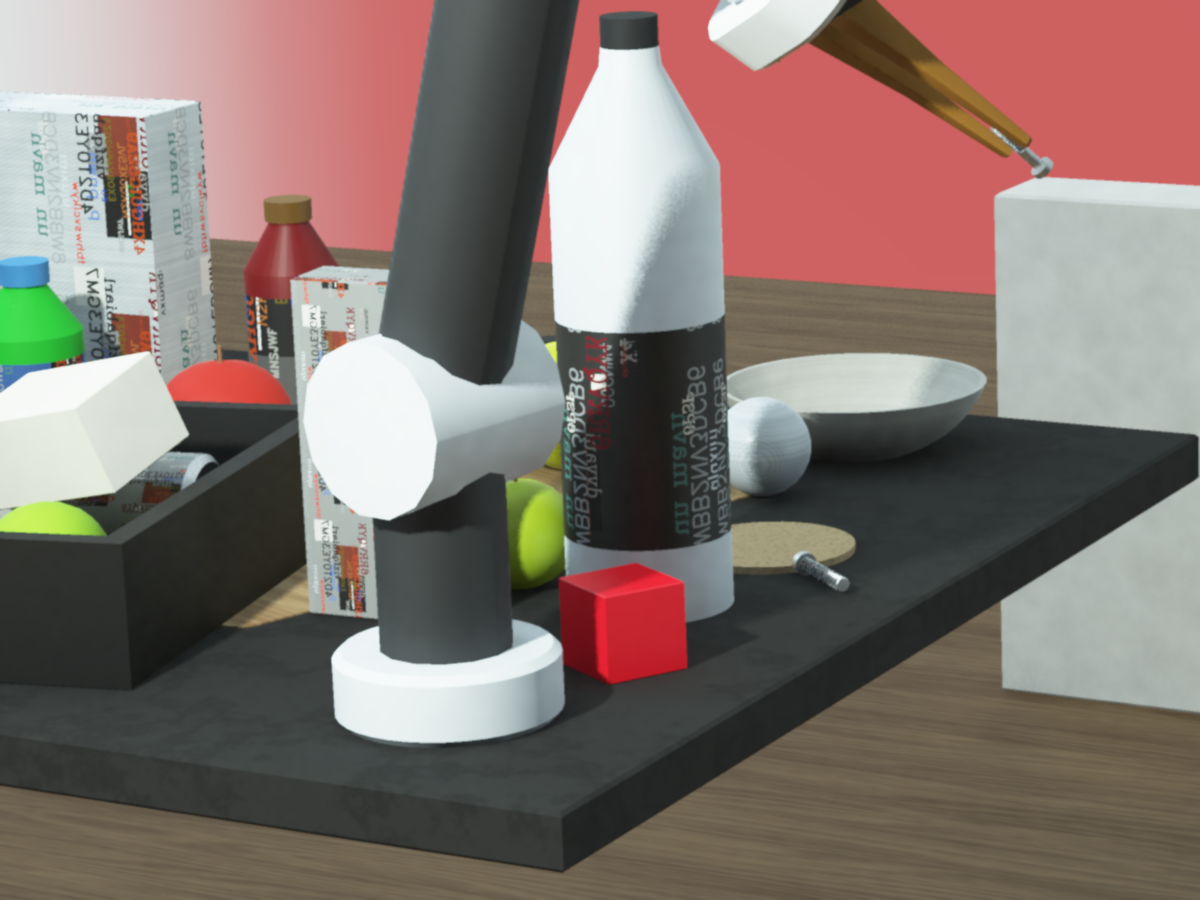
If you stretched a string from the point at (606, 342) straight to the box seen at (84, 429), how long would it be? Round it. 28 cm.
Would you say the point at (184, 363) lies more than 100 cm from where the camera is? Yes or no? Yes.
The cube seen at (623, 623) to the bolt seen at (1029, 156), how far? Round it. 42 cm.
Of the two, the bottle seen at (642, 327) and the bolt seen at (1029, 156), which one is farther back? The bottle.
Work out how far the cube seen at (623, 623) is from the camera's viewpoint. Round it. 202 cm.
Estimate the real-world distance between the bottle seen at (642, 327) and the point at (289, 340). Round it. 52 cm.
